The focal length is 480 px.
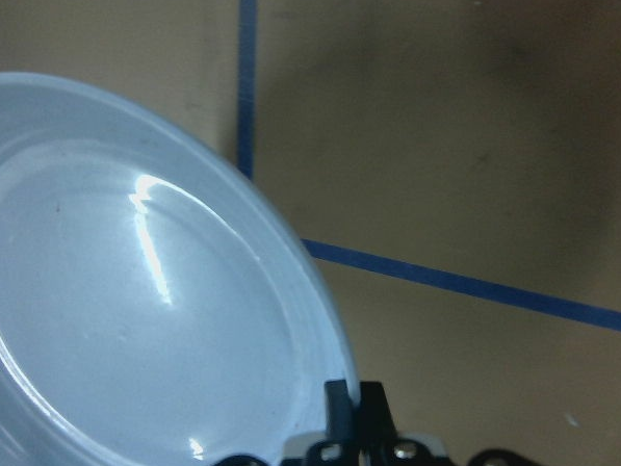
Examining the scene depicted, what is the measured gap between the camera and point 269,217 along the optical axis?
14.8 centimetres

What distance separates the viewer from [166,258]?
0.17m

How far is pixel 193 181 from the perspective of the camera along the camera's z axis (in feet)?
0.51

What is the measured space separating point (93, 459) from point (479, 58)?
24.6 cm

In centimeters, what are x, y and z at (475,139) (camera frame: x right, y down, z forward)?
(7.7, -4.4, 22.5)

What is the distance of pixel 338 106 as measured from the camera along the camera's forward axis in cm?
24.4

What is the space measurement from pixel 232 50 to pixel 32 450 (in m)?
0.21

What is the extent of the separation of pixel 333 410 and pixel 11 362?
14.6cm

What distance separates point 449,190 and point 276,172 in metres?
0.09

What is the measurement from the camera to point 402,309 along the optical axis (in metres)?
0.27

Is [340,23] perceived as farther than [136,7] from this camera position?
No

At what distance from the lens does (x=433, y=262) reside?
0.25 meters

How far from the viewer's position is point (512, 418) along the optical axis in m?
0.26

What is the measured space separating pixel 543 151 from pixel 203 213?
0.15 m

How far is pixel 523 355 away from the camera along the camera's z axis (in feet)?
0.81

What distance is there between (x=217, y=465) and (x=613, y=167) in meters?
0.20

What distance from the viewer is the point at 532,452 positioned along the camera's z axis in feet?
0.86

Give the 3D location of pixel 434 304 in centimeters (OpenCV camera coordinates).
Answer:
(6.6, 3.8, 25.7)

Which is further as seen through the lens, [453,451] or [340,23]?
[453,451]

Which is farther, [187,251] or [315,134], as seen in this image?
[315,134]

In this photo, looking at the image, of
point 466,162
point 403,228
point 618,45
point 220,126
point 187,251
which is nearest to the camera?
point 187,251

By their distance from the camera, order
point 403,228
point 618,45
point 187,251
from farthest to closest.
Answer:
point 403,228, point 618,45, point 187,251

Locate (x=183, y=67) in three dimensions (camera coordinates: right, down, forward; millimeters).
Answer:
(-70, -91, 269)
